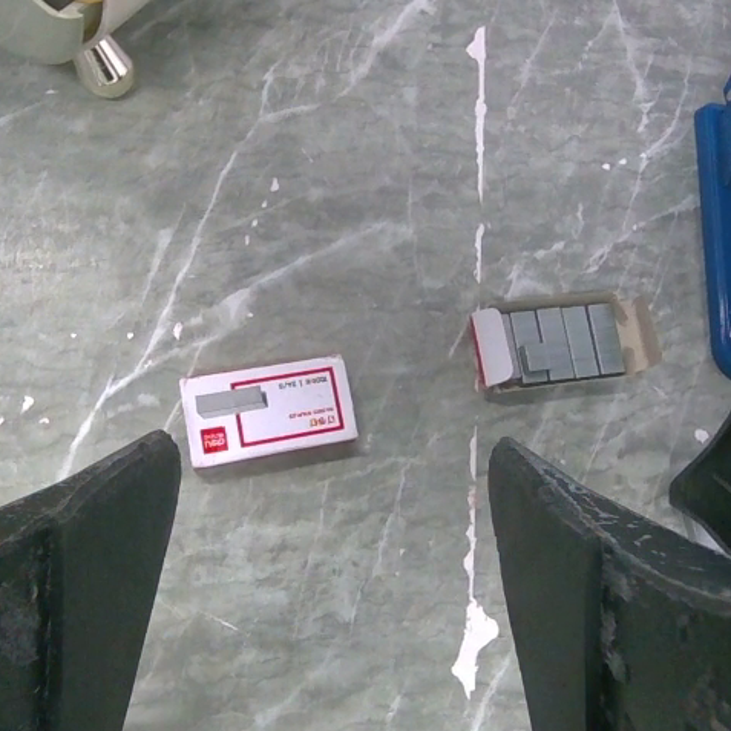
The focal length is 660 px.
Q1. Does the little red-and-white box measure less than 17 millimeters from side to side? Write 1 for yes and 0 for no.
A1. 0

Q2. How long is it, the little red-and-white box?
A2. The span of the little red-and-white box along its longest direction is 67 millimeters.

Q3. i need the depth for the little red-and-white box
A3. The camera sees the little red-and-white box at a depth of 272 millimeters.

